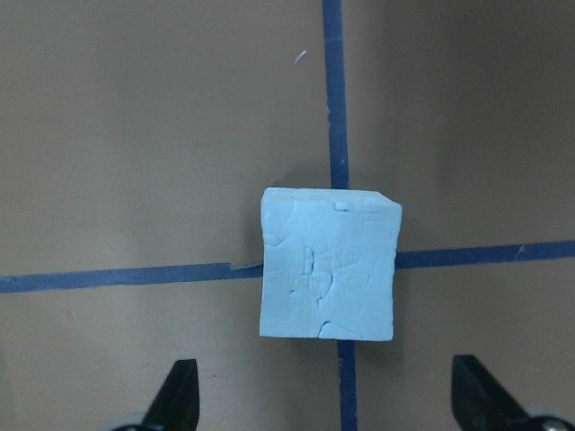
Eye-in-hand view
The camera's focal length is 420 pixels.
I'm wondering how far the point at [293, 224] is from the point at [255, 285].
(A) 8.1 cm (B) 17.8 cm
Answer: A
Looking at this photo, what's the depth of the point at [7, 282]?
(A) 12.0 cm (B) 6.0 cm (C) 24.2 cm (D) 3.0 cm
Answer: C
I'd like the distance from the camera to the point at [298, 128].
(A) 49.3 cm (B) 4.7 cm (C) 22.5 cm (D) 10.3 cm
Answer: C
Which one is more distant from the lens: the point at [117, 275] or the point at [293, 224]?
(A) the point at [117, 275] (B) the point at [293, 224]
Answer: A
